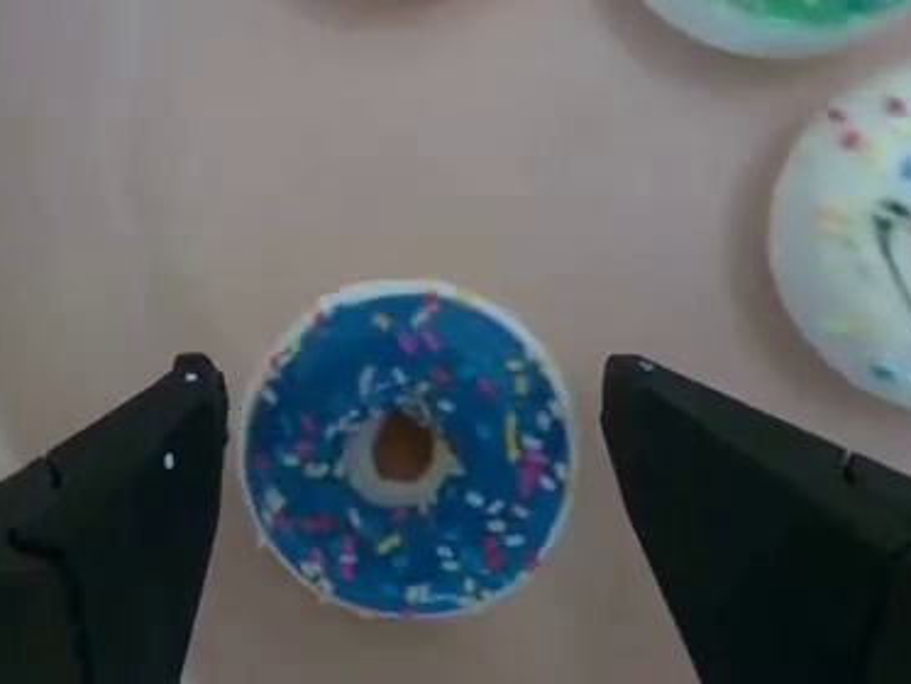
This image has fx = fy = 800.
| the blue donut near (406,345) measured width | 1.8 inches. |
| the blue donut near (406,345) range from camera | 4.4 inches. |
